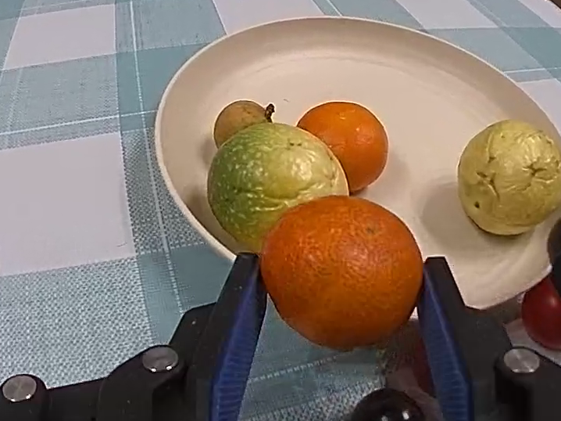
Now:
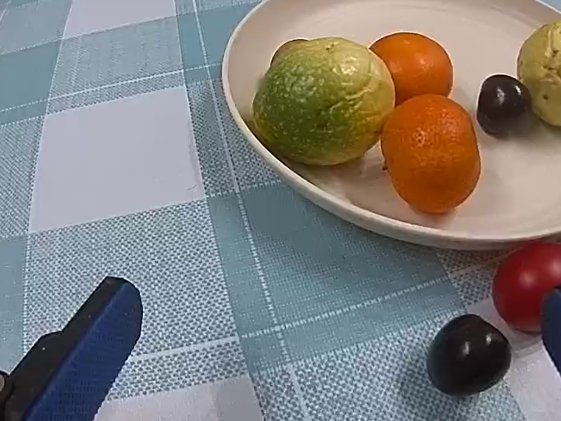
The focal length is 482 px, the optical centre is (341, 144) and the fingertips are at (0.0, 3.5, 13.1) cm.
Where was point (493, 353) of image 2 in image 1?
out of view
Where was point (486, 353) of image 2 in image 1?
out of view
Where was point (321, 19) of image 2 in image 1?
[260, 69]
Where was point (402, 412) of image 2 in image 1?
out of view
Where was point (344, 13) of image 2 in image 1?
[284, 64]
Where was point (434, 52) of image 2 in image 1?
[372, 126]
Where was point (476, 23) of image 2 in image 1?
[415, 80]
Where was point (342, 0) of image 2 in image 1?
[284, 49]
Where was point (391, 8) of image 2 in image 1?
[332, 61]
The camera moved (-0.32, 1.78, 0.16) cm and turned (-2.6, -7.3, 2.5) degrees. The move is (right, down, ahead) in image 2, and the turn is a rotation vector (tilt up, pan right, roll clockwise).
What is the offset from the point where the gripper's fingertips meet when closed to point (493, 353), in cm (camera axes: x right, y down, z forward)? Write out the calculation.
Same point in image 1: out of view, so can't triangulate
Estimated depth ≈ 11.9 cm
Right of the camera ≈ 4.2 cm
Down from the camera ≈ 5.7 cm
From the fingertips = (right, down, depth) − fingertips = (4.2, 5.7, 11.9) − (0.0, 3.5, 13.1) = (4.2, 2.2, -1.2) cm
If I closed now, would that point be between the fingertips? no
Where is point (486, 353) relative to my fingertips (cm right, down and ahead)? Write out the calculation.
Same point in image 1: out of view, so can't triangulate
Estimated depth ≈ 11.9 cm
Right of the camera ≈ 4.0 cm
Down from the camera ≈ 5.7 cm
From the fingertips = (right, down, depth) − fingertips = (4.0, 5.7, 11.9) − (0.0, 3.5, 13.1) = (4.0, 2.2, -1.2) cm
If I closed now, would that point be between the fingertips? no
